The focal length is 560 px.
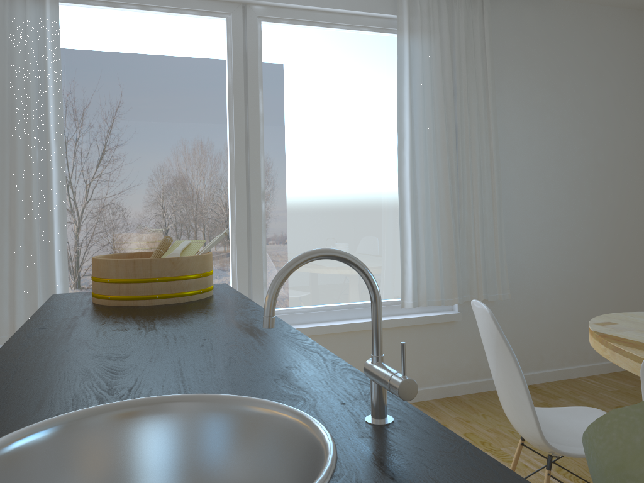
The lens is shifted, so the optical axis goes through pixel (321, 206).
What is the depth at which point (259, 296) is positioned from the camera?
3283 millimetres

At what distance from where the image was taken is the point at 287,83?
3.40 meters

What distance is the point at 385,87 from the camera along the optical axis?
11.9 feet

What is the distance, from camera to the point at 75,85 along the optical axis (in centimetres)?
301

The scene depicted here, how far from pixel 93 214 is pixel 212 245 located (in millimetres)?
1420

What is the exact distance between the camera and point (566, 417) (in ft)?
6.52

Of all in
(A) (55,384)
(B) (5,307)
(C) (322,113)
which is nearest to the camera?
(A) (55,384)

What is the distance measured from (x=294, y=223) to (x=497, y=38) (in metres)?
1.90

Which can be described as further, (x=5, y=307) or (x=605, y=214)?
(x=605, y=214)

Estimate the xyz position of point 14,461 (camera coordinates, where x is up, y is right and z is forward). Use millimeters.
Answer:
(-297, -357, 646)

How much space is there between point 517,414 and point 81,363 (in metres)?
1.35

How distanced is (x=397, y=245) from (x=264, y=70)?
1.39 meters

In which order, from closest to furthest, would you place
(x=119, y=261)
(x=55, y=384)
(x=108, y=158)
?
(x=55, y=384) < (x=119, y=261) < (x=108, y=158)

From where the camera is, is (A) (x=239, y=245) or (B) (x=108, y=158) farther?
(A) (x=239, y=245)

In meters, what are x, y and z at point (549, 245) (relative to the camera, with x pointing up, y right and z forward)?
(-0.28, 1.60, 3.91)

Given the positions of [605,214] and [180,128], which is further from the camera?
[605,214]

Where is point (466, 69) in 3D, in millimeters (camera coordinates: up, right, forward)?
(895, 948, 3639)

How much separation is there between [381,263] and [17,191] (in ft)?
6.91

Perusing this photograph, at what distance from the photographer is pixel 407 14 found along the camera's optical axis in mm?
3502

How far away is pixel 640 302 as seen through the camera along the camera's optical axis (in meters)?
4.18

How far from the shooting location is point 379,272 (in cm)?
358

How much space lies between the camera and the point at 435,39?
3565 mm

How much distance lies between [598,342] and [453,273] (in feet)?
4.66
